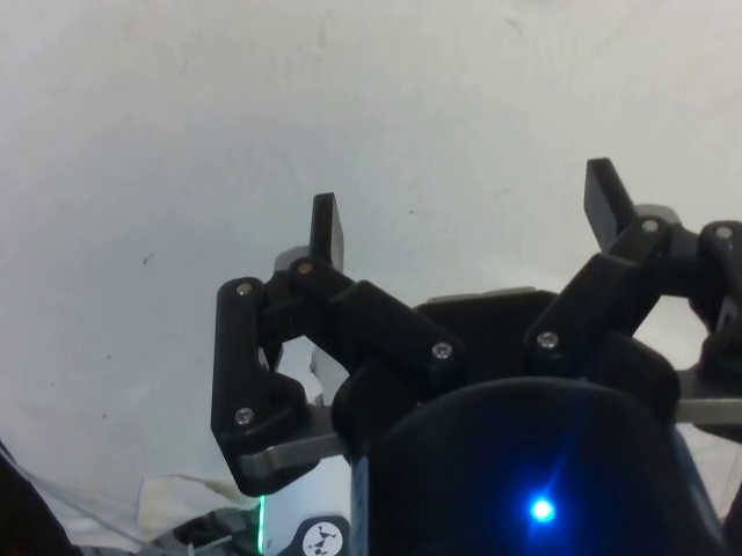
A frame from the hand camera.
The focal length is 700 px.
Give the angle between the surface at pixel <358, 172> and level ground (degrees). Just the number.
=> 0
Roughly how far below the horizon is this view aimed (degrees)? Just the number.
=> 52
